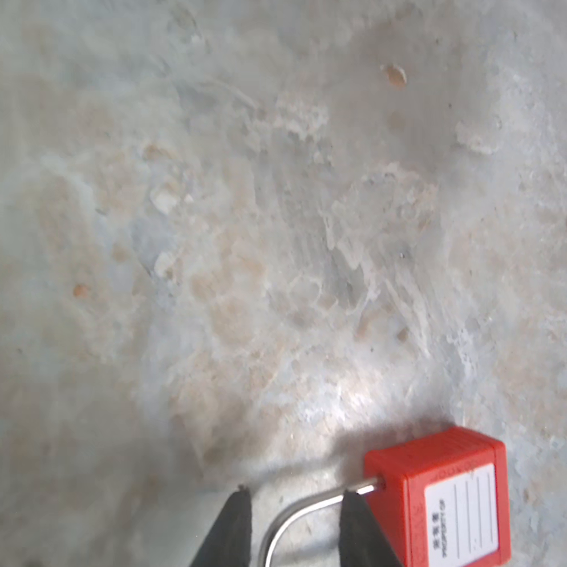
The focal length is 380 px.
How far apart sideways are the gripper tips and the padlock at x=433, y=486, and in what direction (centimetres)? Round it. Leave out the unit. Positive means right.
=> 4
